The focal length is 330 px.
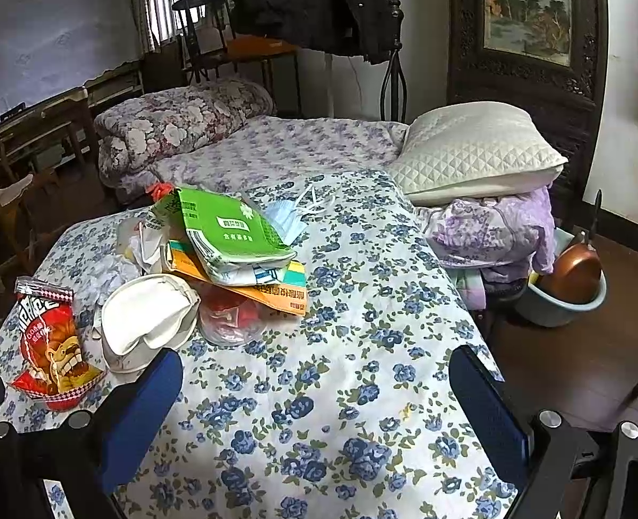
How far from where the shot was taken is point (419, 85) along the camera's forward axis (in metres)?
1.232

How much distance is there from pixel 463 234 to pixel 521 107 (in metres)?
0.813

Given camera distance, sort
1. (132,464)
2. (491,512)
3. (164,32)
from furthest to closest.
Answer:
(164,32), (491,512), (132,464)

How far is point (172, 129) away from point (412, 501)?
136.4 cm

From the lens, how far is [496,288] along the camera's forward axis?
0.515 meters

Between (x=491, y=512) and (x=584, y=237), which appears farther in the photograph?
(x=584, y=237)

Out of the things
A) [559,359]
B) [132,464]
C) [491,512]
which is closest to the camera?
[132,464]

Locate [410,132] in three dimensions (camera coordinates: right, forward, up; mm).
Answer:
(290, 958, 399)

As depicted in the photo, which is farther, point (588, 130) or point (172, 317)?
point (588, 130)

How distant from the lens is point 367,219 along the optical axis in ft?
1.134

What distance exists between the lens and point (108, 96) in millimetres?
2526

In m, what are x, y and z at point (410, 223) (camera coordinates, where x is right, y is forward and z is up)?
(0.099, 0.345, 0.039)

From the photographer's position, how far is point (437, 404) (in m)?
0.179

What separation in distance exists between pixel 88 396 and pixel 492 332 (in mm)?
906

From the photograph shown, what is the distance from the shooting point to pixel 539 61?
0.787m

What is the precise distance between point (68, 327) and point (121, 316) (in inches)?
4.02

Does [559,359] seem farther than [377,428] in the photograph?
Yes

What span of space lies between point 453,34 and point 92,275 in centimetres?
128.7

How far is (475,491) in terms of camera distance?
0.432 ft

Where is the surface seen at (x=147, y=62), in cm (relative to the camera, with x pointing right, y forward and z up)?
(-170.0, 252.0, 194.6)

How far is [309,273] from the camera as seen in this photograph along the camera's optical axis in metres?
0.287

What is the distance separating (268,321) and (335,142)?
1.010 metres

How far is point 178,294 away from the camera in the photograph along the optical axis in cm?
16.8
